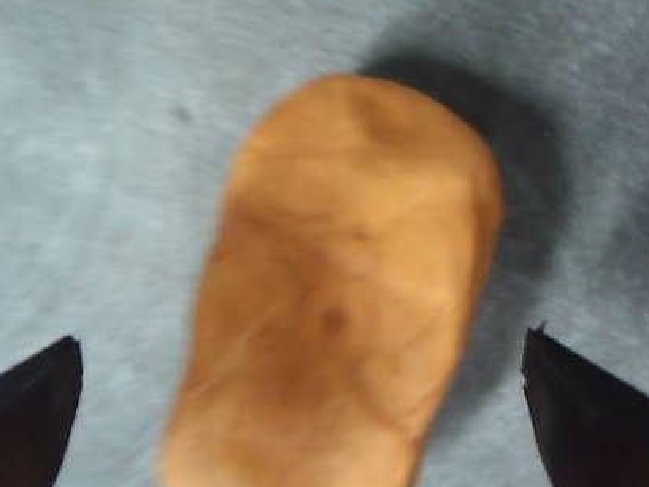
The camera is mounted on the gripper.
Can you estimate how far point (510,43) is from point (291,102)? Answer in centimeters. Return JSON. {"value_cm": 5.1}
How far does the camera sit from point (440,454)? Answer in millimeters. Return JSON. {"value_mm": 165}
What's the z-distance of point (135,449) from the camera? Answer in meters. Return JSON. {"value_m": 0.187}
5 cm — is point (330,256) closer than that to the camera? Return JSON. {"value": false}
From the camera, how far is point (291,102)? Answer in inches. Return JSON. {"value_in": 5.1}
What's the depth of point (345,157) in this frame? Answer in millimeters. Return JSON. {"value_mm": 118}
